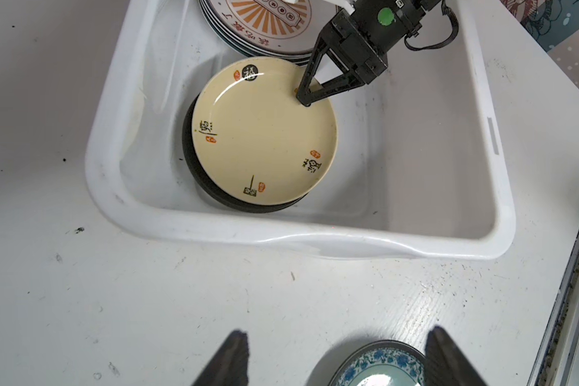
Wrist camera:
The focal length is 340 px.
Prompt: To spot the black plate at (x=189, y=161) near the beginning of an edge-to-edge sweep of the photo, should the sweep begin at the left or right edge?
1. left
2. right
Response: 1. left

Prompt: Dragging the black plate at (x=189, y=161) to the right in the image: away from the centre or toward the centre?
1. away from the centre
2. toward the centre
Response: 2. toward the centre

